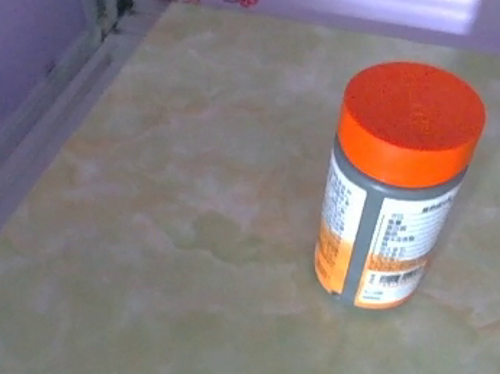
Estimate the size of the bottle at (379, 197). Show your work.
True size ~ 11.2 cm
Opposite edges: (341, 298), (431, 66)
Size in the image = sqrt((431 - 341)**2 + (298 - 66)**2) = 249 px
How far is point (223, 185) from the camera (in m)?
0.329
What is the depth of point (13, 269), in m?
0.292
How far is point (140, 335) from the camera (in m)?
0.268
